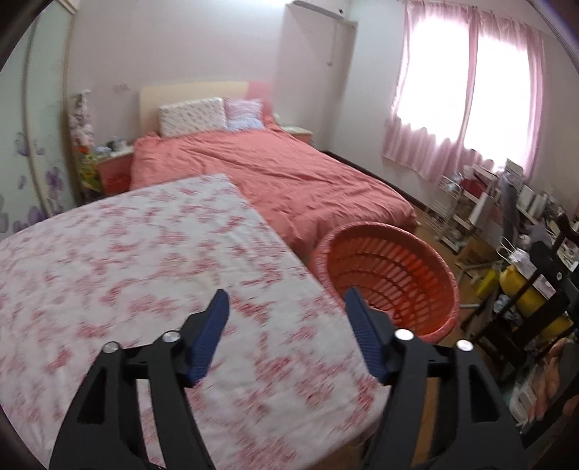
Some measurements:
I'd like the distance from the camera to the floral tablecloth at pixel <126, 260>. -> about 0.9 ft
When you look at this picture and think about how far things are from the camera, which would you say is nearer, the spot at pixel <260, 84> or the spot at pixel <275, 302>? -> the spot at pixel <275, 302>
Which is the more distant of the spot at pixel <271, 397> and the spot at pixel <315, 45>? -> the spot at pixel <315, 45>
what depth is the spot at pixel <147, 75> at -> about 4.8 ft
depth of the spot at pixel <383, 146> relative to the spot at pixel <434, 105>, how much more -> about 2.4 ft
